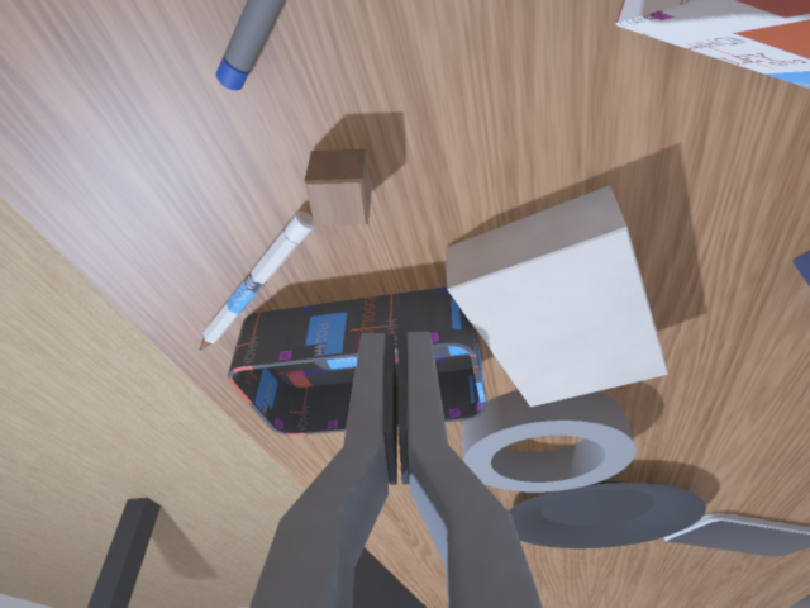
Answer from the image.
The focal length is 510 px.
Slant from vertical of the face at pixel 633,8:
0°
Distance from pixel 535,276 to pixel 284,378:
17.4 centimeters
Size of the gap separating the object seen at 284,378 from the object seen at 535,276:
0.4 centimeters
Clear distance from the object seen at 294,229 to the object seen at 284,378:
0.5 centimeters
